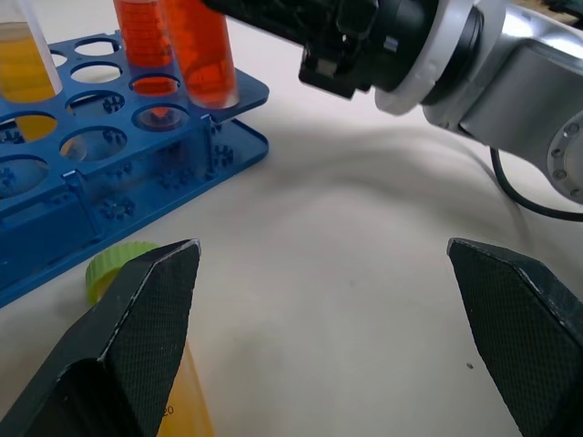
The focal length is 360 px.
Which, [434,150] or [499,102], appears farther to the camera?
[434,150]

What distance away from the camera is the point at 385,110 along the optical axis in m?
0.17

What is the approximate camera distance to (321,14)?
123 mm

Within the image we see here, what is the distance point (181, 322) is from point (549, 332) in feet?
0.25

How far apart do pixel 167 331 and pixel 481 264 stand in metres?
0.07

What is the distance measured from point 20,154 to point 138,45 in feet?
0.32

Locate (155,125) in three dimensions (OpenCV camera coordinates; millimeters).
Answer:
(-70, -48, 184)

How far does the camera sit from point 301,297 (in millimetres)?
166

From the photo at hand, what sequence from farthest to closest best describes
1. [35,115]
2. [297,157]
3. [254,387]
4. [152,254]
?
[297,157], [35,115], [254,387], [152,254]

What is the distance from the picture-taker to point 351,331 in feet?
0.51

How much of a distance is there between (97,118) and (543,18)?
205 millimetres

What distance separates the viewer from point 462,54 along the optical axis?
0.15 meters

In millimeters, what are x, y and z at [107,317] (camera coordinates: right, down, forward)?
(-32, 17, 62)

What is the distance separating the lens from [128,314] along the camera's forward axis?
0.206 feet

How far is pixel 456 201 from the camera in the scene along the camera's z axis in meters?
0.22

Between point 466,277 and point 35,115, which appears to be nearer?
point 466,277

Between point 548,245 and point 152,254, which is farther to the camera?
point 548,245

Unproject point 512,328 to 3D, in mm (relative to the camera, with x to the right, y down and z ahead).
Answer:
(45, 22, 73)

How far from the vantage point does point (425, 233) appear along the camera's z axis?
0.656 ft

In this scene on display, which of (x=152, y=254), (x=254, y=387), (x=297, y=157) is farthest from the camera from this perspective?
(x=297, y=157)

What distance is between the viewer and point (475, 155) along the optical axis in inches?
10.06

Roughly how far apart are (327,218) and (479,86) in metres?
0.10
